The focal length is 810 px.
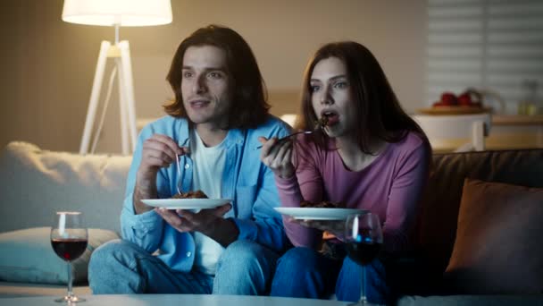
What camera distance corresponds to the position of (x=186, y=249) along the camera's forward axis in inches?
86.4

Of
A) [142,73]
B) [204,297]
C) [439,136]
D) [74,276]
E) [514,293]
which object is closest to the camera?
[204,297]

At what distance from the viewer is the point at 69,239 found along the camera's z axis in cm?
162

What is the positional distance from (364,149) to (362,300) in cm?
81

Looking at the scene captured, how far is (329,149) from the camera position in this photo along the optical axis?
7.55 feet

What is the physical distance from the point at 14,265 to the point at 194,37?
0.88m

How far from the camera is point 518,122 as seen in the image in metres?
5.38

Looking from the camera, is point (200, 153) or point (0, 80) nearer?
point (200, 153)

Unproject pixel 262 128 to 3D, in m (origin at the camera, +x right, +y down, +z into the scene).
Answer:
(-0.03, -0.07, 2.33)

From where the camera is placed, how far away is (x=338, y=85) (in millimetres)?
2252

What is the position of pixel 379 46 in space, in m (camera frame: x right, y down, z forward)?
(0.80, -0.79, 6.00)

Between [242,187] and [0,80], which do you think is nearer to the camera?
[242,187]

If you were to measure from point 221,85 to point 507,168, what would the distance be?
0.88 meters

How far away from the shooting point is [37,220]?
2748mm

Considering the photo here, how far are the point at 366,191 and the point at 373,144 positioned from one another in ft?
0.44

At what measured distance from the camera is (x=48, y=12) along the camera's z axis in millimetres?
4941

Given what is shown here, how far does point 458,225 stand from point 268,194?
54cm

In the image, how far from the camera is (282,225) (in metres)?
2.20

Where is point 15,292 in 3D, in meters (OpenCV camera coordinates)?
(-0.74, 0.40, 2.33)

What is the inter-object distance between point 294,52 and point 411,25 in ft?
2.94

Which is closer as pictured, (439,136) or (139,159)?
(139,159)

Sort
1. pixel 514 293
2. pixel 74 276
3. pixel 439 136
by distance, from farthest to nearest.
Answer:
pixel 439 136 → pixel 74 276 → pixel 514 293

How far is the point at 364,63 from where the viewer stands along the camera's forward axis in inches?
89.3
